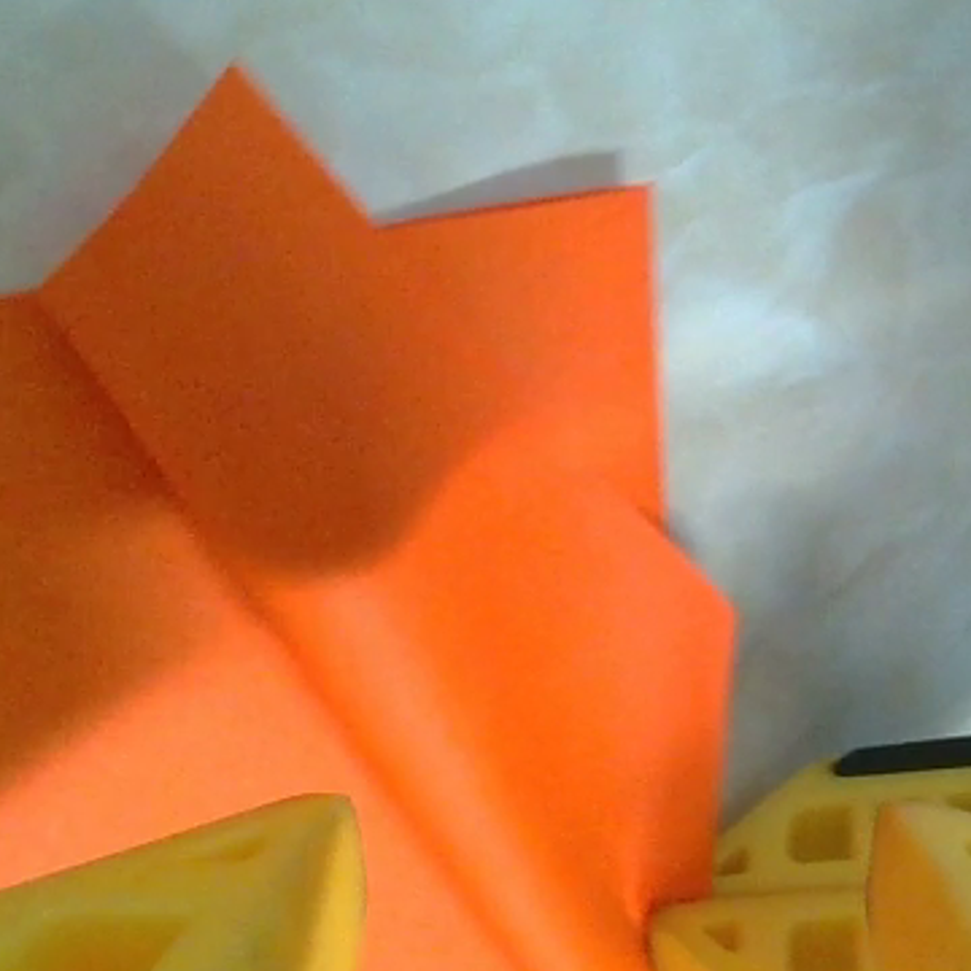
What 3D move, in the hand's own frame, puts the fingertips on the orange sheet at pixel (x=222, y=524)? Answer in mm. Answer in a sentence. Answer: The hand-frame displacement from the fingertips to the orange sheet at pixel (x=222, y=524) is 39 millimeters left, 21 millimeters up and 21 millimeters forward.
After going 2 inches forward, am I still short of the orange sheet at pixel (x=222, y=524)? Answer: No.
